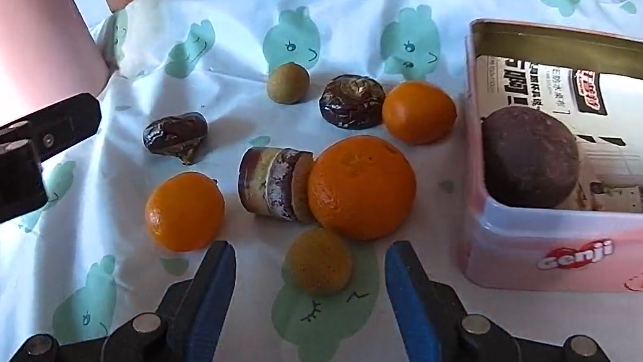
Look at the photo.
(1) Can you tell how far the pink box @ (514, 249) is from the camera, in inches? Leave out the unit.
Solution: 4.6
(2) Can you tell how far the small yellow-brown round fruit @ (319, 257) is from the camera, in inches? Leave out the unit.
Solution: 5.7
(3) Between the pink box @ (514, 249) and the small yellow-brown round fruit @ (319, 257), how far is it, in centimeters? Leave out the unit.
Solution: 7.4
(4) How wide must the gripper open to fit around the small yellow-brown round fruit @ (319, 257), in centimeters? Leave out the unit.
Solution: 2.7
